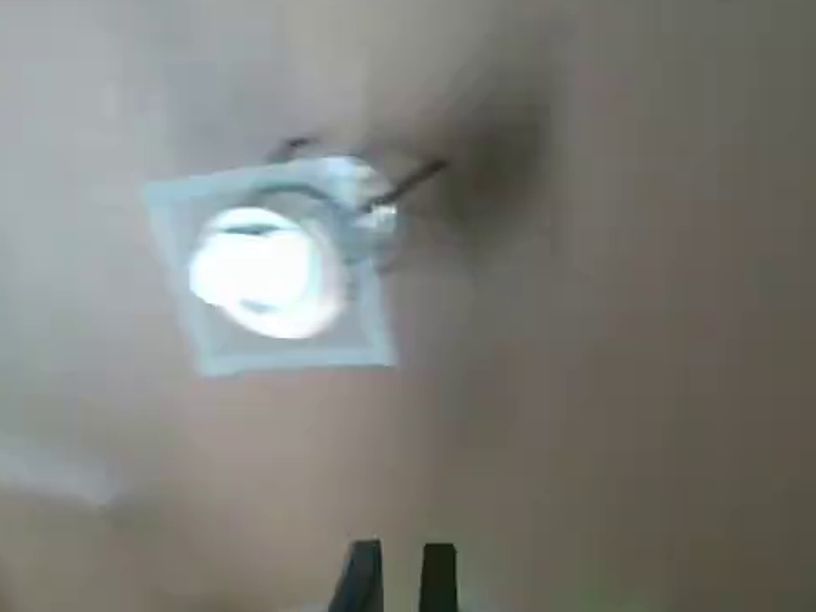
The arm's lateral step to align the jaws with the crucible at 264,269 is 93 mm left.
In the gripper's frame, the crucible at 264,269's up/down displacement from the approach line is 69 mm up.
Moving straight along its axis, the tool tip reaches the level of the crucible at 264,269 after 235 mm.
